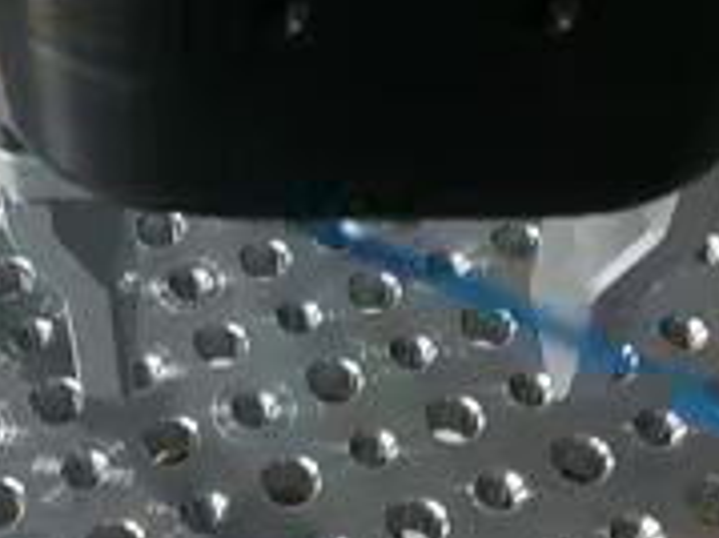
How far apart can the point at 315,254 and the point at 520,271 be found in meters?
0.035

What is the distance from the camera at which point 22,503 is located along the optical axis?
18.0 centimetres

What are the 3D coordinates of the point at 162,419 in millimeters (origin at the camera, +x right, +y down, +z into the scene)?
(-31, 24, 191)

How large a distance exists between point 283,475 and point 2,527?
4.3cm

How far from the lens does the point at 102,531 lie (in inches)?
7.02

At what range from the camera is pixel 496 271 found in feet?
0.701

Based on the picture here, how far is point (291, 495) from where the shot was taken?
18.8 cm

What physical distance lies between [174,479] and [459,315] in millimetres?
56

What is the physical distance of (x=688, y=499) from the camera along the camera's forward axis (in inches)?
7.41

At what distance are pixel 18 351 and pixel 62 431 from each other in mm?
19

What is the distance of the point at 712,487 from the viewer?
190mm

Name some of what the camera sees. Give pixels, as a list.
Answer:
- blue cable (451, 275)

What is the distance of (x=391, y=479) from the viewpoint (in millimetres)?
186

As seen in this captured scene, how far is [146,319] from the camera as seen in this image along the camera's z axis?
0.203 m

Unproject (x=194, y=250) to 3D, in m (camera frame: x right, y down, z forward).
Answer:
(-0.029, -0.003, 0.213)
